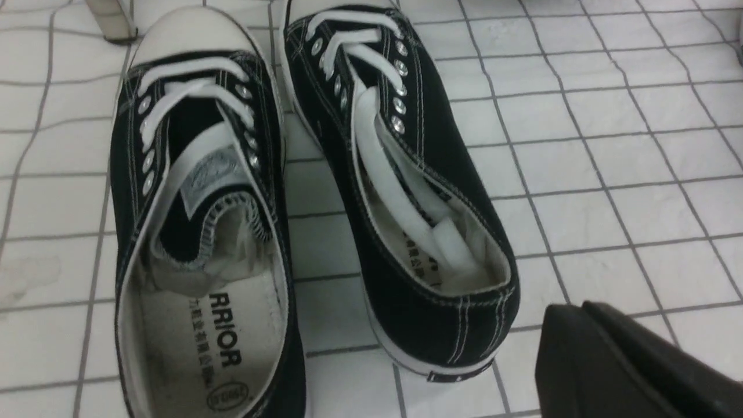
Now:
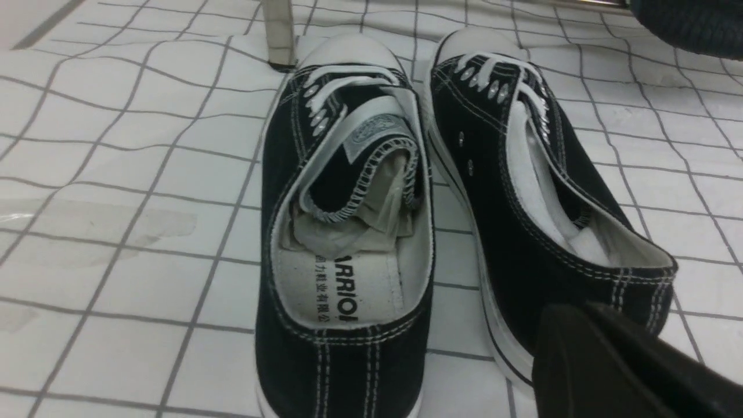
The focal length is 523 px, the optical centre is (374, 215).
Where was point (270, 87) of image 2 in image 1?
[112, 71]
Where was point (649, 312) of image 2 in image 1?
[496, 322]
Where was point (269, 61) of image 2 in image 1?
[105, 36]
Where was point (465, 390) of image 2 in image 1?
[355, 385]
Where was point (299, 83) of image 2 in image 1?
[134, 87]
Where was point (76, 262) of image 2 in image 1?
out of view
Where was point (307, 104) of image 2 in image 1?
[141, 129]
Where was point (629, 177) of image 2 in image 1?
[503, 109]
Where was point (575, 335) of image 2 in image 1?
on the gripper
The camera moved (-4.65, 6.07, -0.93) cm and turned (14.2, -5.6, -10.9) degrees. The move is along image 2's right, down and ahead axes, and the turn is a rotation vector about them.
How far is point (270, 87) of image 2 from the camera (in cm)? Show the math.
Same point in image 1: (112, 71)
Lens distortion: small
Without the rotation = (112, 71) rotated by (-14.2, 5.6, 10.9) degrees = (200, 168)
Disparity in y = 168 - 87 = 81 px
Pixels from centre = 168 - 215 = -47 px
Depth = (focal length × move down - pixels from centre × move ahead) / disparity = (523 × 6.07 - (-47) × (-0.93)) / 81 = (3174.61 - 43.71) / 81 = 3130.9 / 81 = 38.7 cm
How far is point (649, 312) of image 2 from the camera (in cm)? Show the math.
Same point in image 1: (496, 322)
Lens distortion: small
Without the rotation = (496, 322) rotated by (-14.2, 5.6, 10.9) degrees = (527, 502)
Disparity in y = 502 - 312 = 190 px
Pixels from centre = 502 - 215 = 287 px
Depth = (focal length × move down - pixels from centre × move ahead) / disparity = (523 × 6.07 - 287 × (-0.93)) / 190 = (3174.61 - (-266.91)) / 190 = 3441.52 / 190 = 18.1 cm
